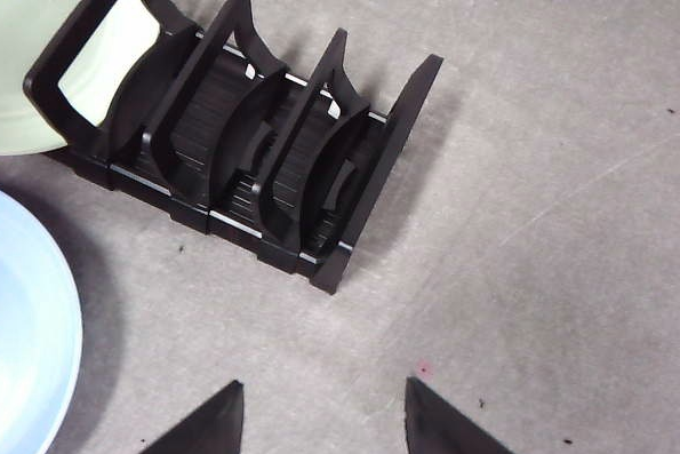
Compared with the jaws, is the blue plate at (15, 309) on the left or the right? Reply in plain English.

That's left.

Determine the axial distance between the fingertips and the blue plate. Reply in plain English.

153 mm along the approach axis.

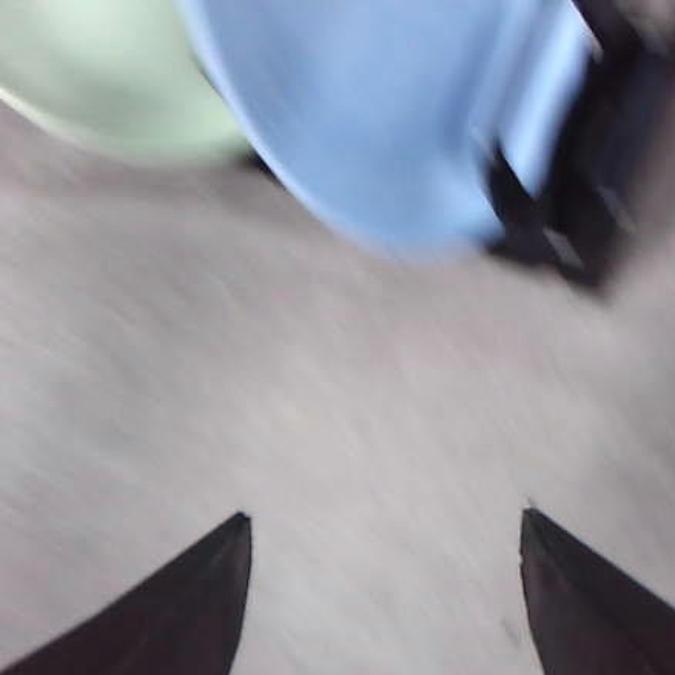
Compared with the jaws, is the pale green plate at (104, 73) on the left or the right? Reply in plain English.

That's left.

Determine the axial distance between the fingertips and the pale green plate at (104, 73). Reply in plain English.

235 mm along the approach axis.

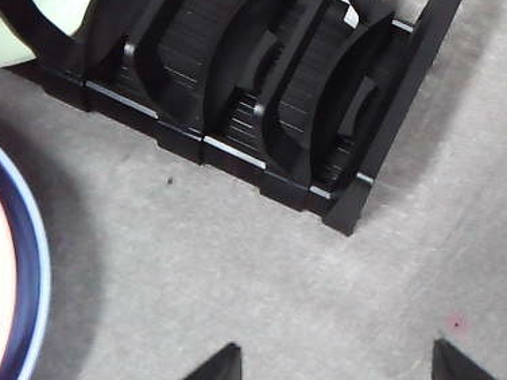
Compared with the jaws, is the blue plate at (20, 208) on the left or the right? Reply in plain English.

That's left.

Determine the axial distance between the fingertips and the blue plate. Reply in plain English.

150 mm along the approach axis.

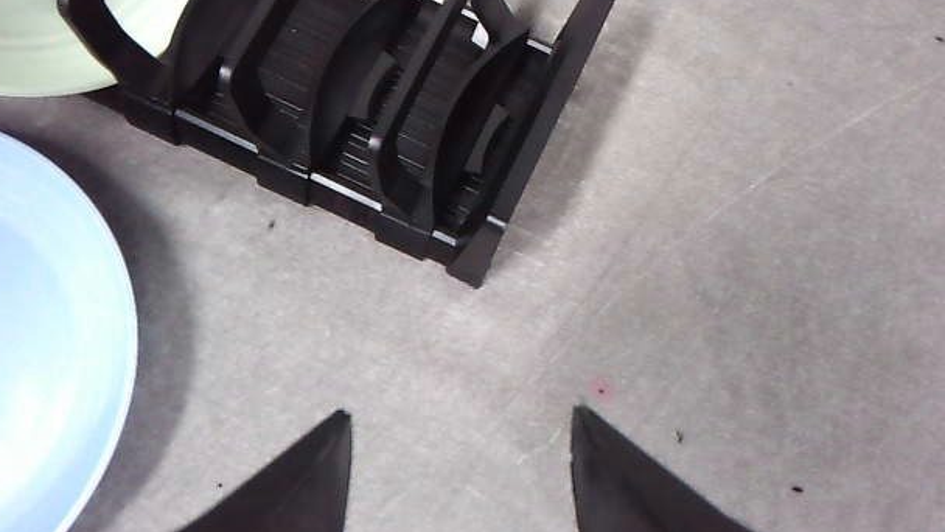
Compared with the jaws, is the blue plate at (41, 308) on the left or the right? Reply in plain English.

That's left.

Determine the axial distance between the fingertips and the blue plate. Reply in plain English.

153 mm along the approach axis.

